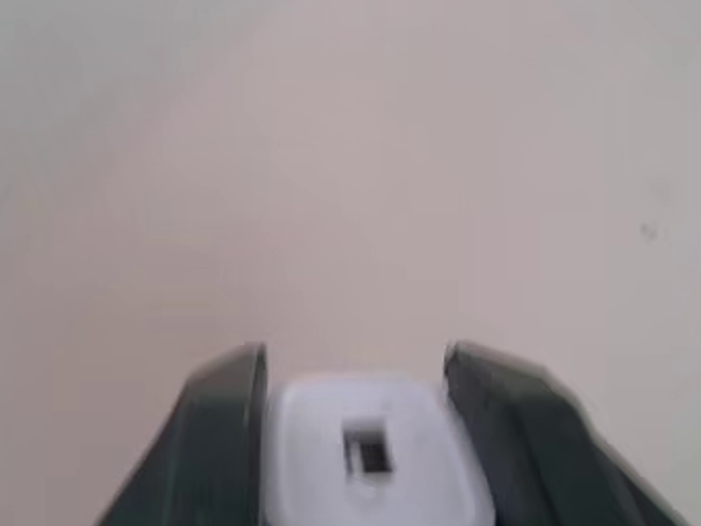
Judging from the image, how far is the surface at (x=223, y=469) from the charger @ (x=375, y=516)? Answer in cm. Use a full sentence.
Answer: A straight line from the surface at (x=223, y=469) to the charger @ (x=375, y=516) would be 1.4 cm long.
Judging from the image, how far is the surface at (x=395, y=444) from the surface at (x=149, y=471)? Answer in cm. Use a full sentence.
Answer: A straight line from the surface at (x=395, y=444) to the surface at (x=149, y=471) would be 2.5 cm long.
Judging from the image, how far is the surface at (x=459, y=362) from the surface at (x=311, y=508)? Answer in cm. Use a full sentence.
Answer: A straight line from the surface at (x=459, y=362) to the surface at (x=311, y=508) would be 2.6 cm long.
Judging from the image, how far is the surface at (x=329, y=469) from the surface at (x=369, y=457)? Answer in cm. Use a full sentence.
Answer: A straight line from the surface at (x=329, y=469) to the surface at (x=369, y=457) would be 0.5 cm long.
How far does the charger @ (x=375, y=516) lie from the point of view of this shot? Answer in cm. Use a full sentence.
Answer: The charger @ (x=375, y=516) has a depth from the camera of 7.0 cm.
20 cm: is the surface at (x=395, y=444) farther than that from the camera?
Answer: nope
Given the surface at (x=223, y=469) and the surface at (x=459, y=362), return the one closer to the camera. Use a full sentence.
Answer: Comparing the surface at (x=223, y=469) with the surface at (x=459, y=362), the nearer to the camera is the surface at (x=223, y=469).
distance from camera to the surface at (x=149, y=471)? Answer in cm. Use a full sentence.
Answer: The surface at (x=149, y=471) appears at a camera distance of 6.8 cm.
